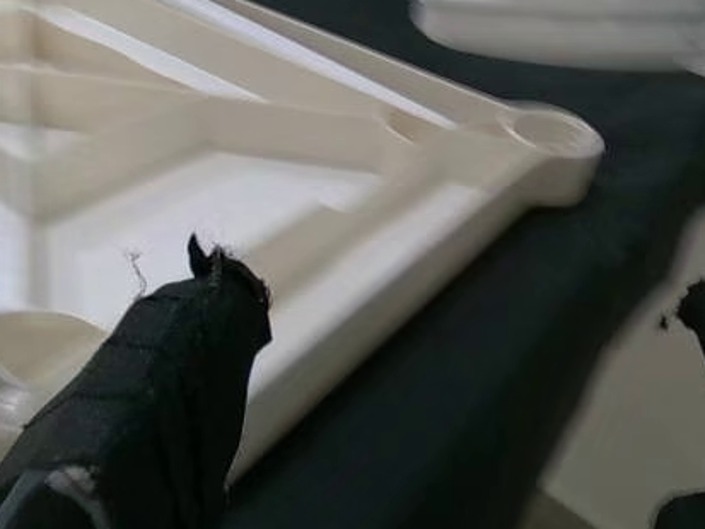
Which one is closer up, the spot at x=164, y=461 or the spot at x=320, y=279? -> When the spot at x=164, y=461 and the spot at x=320, y=279 are compared by distance to the camera, the closer is the spot at x=164, y=461.
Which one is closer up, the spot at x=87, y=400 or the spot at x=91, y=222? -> When the spot at x=87, y=400 and the spot at x=91, y=222 are compared by distance to the camera, the closer is the spot at x=87, y=400.
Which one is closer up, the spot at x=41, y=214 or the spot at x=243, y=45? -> When the spot at x=41, y=214 and the spot at x=243, y=45 are compared by distance to the camera, the closer is the spot at x=41, y=214.
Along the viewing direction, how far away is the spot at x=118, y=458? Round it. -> Measured from the camera, the spot at x=118, y=458 is 0.07 m away.
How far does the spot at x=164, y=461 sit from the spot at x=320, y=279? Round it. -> Straight-line distance, the spot at x=320, y=279 to the spot at x=164, y=461: 0.21 m.
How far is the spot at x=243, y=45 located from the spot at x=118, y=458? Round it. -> As the crow flies, the spot at x=243, y=45 to the spot at x=118, y=458 is 0.42 m.
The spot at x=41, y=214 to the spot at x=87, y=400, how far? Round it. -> The distance of the spot at x=41, y=214 from the spot at x=87, y=400 is about 0.27 m.
